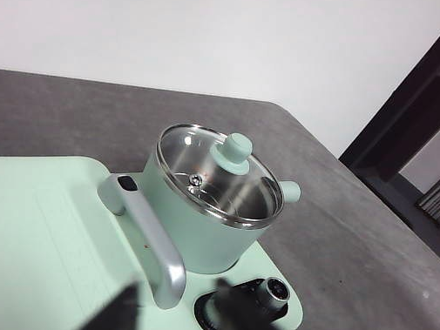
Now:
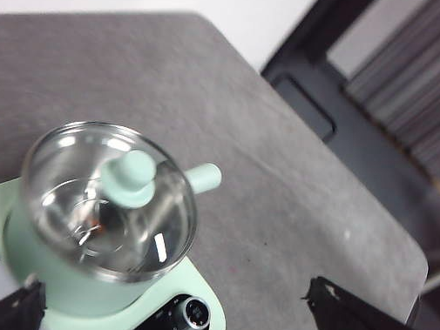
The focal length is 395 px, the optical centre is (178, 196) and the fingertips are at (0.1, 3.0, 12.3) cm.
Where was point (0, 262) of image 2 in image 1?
[139, 191]
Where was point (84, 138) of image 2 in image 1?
[196, 142]
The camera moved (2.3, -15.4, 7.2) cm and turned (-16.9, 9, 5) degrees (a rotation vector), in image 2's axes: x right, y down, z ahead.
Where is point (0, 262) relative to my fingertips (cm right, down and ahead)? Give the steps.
Match in image 1: (139, 191)
Lens distortion: small
Corrected for the turn = (139, 191) rotated by (16.9, -9, -5) degrees = (65, 75)
Parallax in y = 75 - 262 = -187 px
Pixels from centre = 75 - 196 = -121 px
Depth = (focal length · move down - pixels from centre · move ahead) / parallax = (395 · (-15.4) - (-121) · 7.2) / (-187) = (-6083 - (-871.2)) / (-187) = -5211.8 / (-187) = 27.9 cm
Right of the camera = (x - centre x) · depth / focal length = (0 - 178) · 27.9 / 395 = -12.6 cm
Down from the camera = (y - centre y) · depth / focal length = (262 - 196) · 27.9 / 395 = 4.7 cm
Offset = (right, down, depth) - fingertips = (-12.6, 4.7, 27.9) - (0.1, 3.0, 12.3) = (-12.7, 1.7, 15.6) cm
Between the fingers? no
